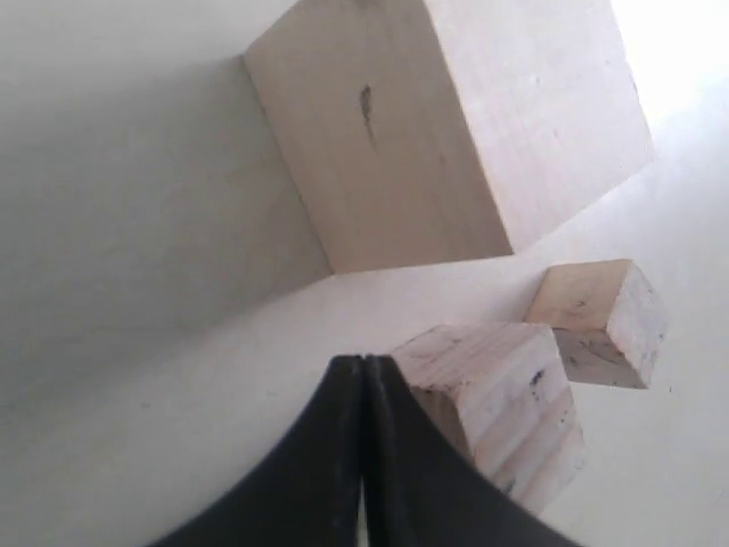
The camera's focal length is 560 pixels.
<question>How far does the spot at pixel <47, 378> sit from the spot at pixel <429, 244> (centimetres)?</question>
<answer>About 10.2 cm, straight-line.</answer>
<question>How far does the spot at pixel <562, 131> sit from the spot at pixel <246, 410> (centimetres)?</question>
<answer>About 11.9 cm, straight-line.</answer>
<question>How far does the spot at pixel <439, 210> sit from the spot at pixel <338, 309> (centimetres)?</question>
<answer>About 6.5 cm, straight-line.</answer>
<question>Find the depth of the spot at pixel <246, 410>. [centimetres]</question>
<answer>It's about 16.9 cm away.</answer>
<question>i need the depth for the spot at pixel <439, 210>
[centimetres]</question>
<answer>Estimated at 14.3 cm.</answer>
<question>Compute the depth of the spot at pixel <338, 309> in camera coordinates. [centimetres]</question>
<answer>Looks like 19.3 cm.</answer>
